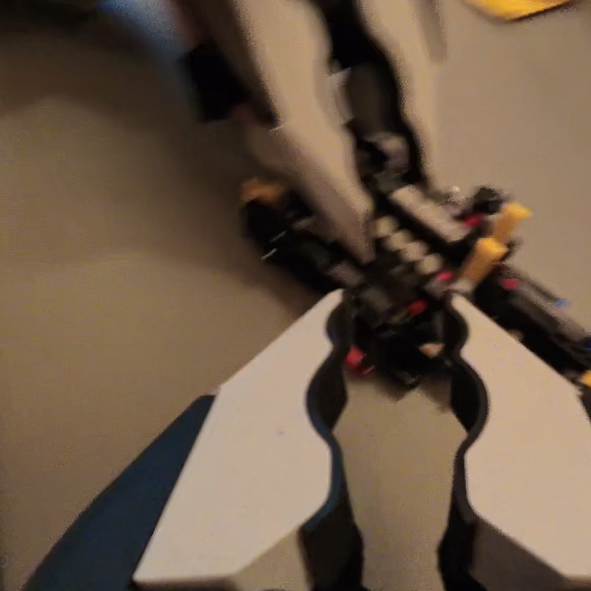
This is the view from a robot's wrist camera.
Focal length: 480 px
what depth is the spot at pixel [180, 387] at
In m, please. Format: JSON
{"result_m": 0.204}
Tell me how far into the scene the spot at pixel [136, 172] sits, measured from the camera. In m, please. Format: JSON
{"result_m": 0.247}
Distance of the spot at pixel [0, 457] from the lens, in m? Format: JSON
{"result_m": 0.191}
